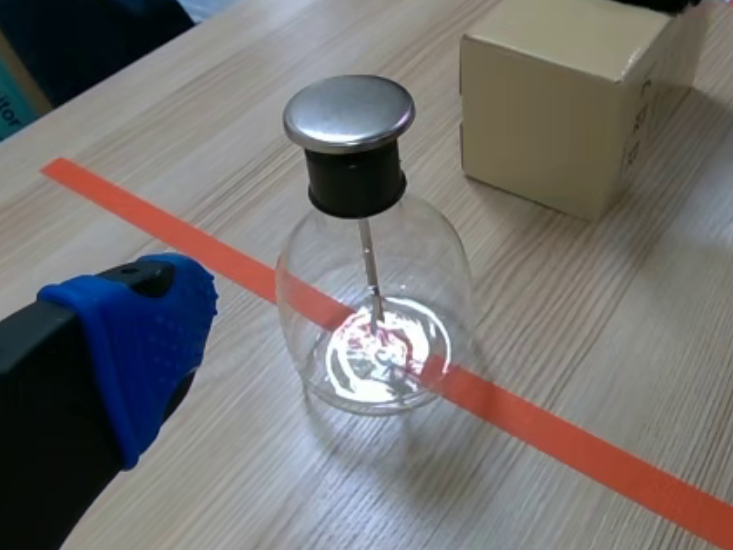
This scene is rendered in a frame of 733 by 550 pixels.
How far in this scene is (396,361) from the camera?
31.0 cm

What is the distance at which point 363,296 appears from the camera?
292 mm

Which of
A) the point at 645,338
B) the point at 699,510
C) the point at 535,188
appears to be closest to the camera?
the point at 699,510

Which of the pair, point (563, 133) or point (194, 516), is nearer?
point (194, 516)

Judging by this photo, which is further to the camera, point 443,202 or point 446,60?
point 446,60

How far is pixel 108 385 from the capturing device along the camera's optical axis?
0.092 m

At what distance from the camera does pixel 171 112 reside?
1.810 feet

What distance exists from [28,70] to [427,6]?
346mm

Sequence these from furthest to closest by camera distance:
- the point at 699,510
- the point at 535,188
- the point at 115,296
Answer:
1. the point at 535,188
2. the point at 699,510
3. the point at 115,296

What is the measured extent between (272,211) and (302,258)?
163 mm

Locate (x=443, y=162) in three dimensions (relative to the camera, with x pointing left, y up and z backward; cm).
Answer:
(-5.3, 7.7, -46.5)

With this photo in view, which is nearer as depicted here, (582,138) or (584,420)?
(584,420)

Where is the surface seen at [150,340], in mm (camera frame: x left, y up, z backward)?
(30, -9, -99)

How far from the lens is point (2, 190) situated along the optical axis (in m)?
0.510

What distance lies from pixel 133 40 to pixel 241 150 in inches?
10.48

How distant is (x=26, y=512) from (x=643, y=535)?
26.9 cm

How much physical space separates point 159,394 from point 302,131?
0.162 m

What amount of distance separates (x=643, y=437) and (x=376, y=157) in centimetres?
18.3

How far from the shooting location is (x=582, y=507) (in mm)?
295

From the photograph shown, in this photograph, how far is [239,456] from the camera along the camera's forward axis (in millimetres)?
338

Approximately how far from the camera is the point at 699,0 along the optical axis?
15.36 inches

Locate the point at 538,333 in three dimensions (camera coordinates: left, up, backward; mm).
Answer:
(-92, -31, -361)

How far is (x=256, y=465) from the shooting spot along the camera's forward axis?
1.094 feet
